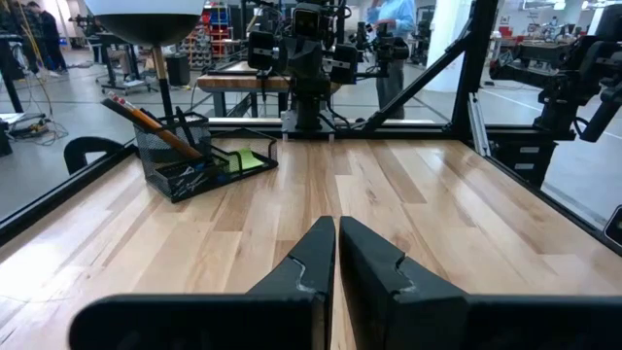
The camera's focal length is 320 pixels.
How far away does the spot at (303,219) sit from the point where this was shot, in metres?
0.436 metres.
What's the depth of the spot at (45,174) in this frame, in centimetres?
251.7 centimetres.
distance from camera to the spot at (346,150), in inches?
27.3 inches.
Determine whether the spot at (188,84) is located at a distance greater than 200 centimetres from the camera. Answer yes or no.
Yes.
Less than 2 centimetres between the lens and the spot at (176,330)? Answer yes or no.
No.
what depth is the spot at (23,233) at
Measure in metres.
0.394 metres.
